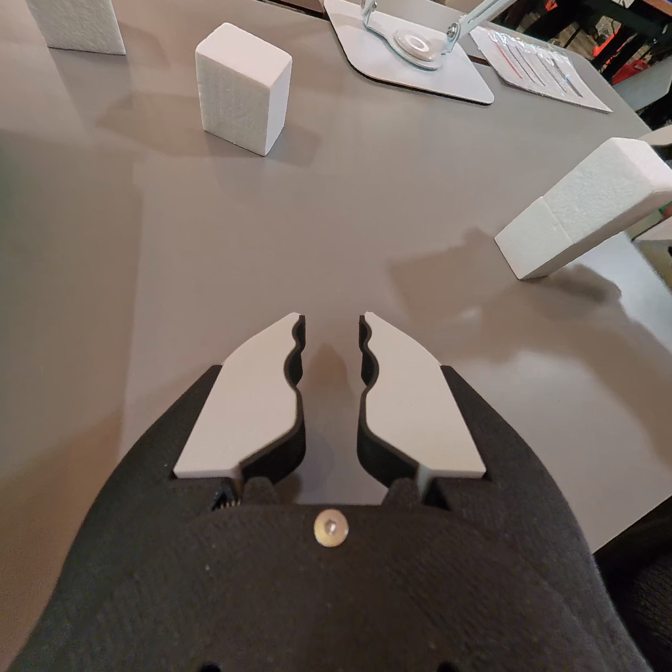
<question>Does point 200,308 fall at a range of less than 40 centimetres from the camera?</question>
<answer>Yes.</answer>
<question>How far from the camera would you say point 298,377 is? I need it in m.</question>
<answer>0.108 metres.</answer>
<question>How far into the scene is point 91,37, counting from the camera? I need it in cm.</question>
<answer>20.7 centimetres.</answer>
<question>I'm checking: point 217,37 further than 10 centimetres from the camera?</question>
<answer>Yes.</answer>
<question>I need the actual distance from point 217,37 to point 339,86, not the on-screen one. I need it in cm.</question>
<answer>15.4 centimetres.</answer>
